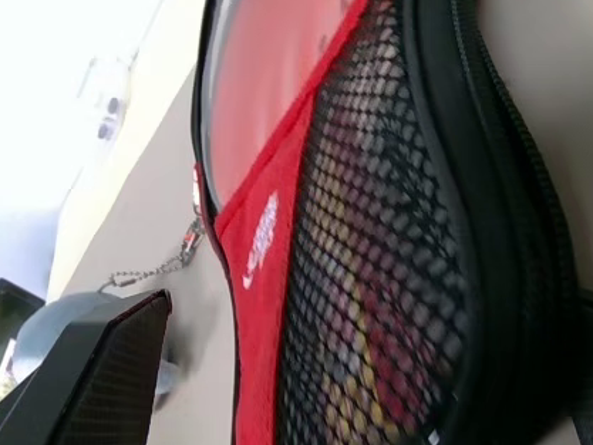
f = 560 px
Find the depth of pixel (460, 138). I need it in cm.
I'd say 8.9 centimetres.
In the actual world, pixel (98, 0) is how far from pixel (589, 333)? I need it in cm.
About 64.5 centimetres, straight-line.
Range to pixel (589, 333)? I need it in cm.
Around 8.3 centimetres.
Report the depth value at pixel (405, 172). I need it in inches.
Around 3.7 inches.
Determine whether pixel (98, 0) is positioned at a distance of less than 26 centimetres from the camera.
nope
